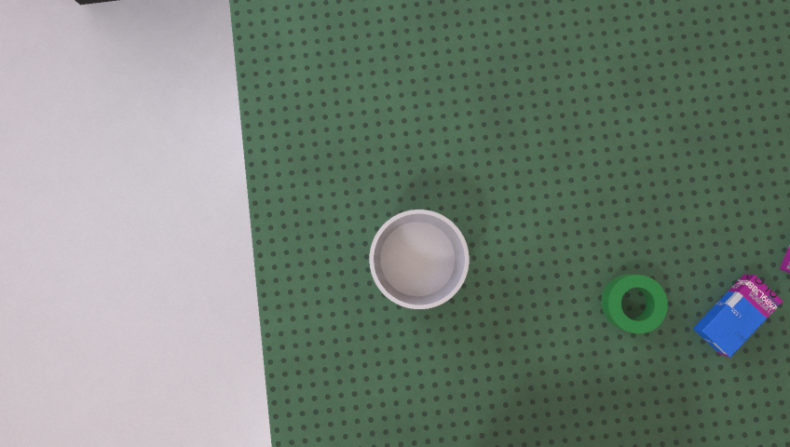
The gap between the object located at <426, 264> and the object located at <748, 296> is 23.5 cm.
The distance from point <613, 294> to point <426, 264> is 18.0 cm.
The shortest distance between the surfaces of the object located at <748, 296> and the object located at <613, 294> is 3.7 cm.
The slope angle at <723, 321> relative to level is 0°.
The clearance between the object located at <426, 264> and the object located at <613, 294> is 14.3 cm.
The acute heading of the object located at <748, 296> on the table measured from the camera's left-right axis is 46°.
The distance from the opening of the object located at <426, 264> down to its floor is 5.3 cm.
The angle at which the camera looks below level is 86°.
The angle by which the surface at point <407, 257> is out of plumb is 90°.
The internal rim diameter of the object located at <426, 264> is 8.1 cm.
